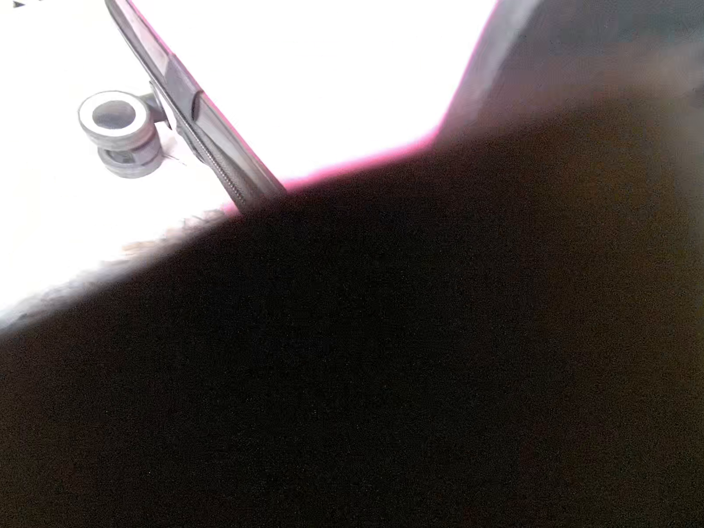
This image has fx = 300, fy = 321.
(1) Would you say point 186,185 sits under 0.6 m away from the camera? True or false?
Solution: True
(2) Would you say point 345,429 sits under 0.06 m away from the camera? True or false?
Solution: False
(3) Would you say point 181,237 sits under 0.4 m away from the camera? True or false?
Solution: True
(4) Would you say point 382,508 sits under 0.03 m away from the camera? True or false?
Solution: False
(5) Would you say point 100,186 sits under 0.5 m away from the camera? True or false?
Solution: True
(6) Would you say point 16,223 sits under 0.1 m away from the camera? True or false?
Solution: False
